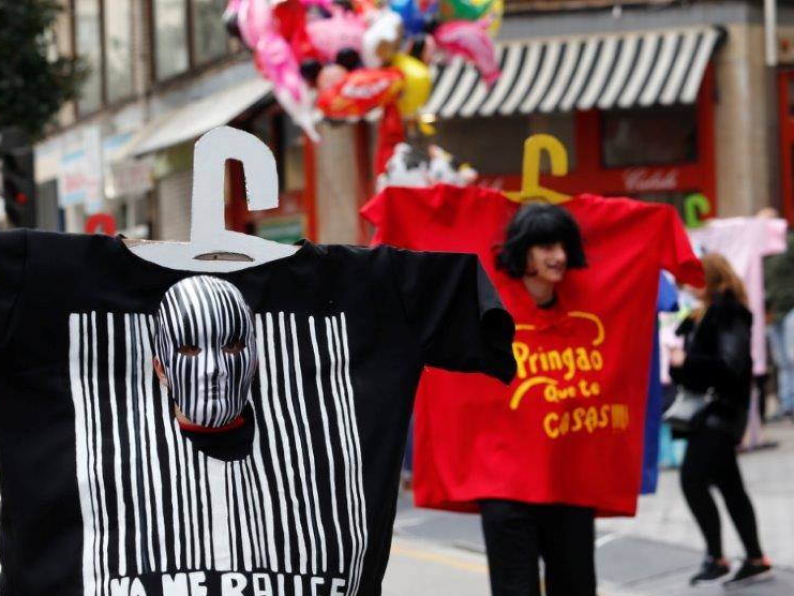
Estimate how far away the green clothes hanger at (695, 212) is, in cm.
1298.4
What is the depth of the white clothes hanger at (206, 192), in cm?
329.1
